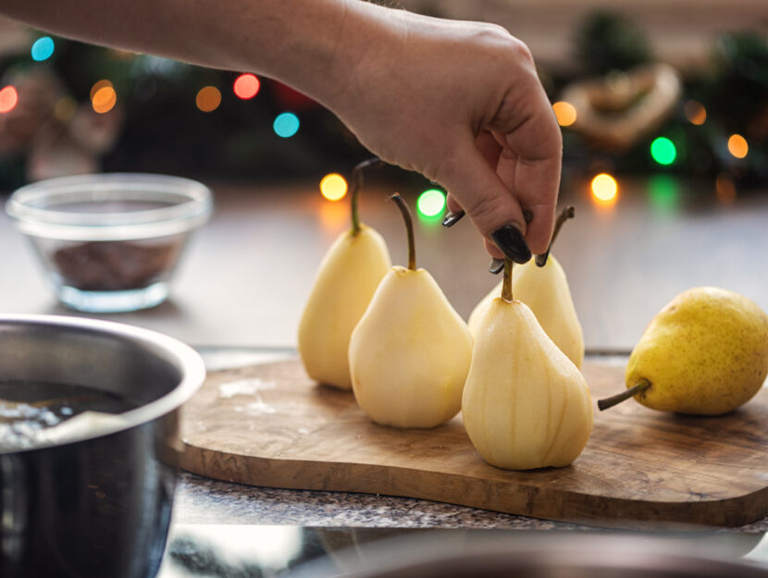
Checking: how far is the pear stem at x=357, y=188 from my camera right now? It's roughly 691 millimeters from the lens.
The glass bowl is how far from the camera? I'd say 1023 millimeters.
Is it the spot at x=446, y=438 or the spot at x=275, y=268 that's farther from the camera? I'd go with the spot at x=275, y=268.
Checking: how far is the spot at x=659, y=420 from my camera right now? 648 millimeters, roughly.
Give me the depth of the spot at x=380, y=198. That's 1350 millimeters.
Any idea how far the pear stem at x=357, y=188 is from the glass bowl at x=111, y=234? Around 375 millimeters.
